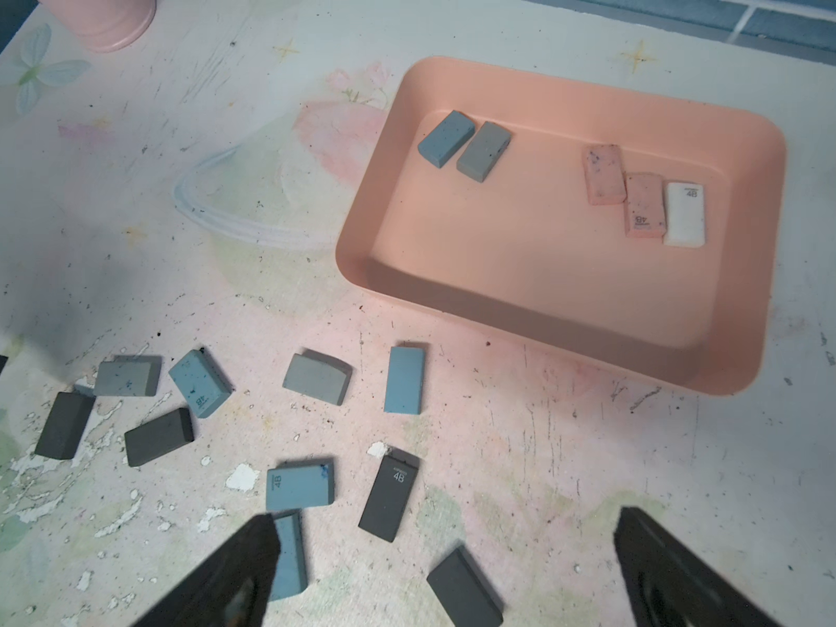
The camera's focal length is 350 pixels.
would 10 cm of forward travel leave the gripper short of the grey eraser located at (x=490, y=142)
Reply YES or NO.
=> YES
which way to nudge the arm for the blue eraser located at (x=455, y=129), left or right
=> right
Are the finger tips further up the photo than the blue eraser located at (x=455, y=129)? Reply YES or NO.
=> NO
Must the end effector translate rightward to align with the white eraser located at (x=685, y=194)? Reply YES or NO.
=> YES
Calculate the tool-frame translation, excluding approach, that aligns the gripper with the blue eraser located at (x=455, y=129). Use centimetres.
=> 1.4 cm right / 9.2 cm up
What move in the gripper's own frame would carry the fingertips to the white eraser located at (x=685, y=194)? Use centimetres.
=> 18.7 cm right / 5.0 cm up / 22.0 cm forward
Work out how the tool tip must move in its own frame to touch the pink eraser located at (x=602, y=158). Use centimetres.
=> 13.0 cm right / 7.2 cm up / 24.5 cm forward
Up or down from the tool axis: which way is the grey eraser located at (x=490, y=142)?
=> up
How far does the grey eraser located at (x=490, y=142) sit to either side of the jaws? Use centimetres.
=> 4.3 cm right
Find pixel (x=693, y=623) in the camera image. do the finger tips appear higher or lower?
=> higher
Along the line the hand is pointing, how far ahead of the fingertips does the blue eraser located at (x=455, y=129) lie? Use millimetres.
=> about 275 mm
